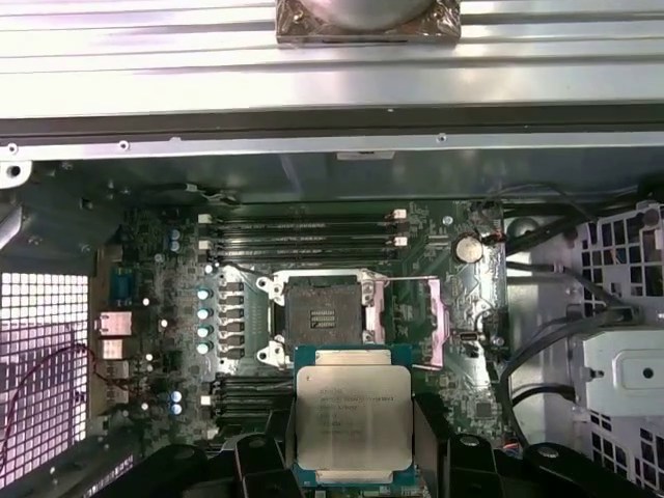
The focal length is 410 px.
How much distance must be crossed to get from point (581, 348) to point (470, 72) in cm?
24.4

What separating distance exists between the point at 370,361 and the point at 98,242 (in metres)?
0.208

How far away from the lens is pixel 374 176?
0.261 metres

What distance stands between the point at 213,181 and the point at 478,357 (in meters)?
0.235

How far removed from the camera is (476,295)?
1.047ft

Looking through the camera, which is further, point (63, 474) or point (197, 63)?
point (197, 63)

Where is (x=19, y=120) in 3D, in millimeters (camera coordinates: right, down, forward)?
(-139, -59, 182)

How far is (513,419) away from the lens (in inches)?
11.98

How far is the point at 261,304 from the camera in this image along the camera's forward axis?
0.321m

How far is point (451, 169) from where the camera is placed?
0.247 metres

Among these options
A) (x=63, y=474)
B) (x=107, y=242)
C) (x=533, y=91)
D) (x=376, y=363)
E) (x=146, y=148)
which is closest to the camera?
(x=376, y=363)

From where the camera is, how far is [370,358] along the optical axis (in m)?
0.158

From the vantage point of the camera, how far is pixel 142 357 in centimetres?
31.9

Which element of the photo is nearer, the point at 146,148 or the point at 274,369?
the point at 146,148

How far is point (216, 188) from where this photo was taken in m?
0.296

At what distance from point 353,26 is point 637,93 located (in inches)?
9.78

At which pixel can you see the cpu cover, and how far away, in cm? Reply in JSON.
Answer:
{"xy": [436, 324], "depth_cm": 31.7}

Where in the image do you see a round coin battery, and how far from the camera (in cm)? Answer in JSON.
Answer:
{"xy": [469, 248], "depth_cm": 31.5}

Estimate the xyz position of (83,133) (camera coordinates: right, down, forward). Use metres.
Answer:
(-0.109, -0.053, 0.180)
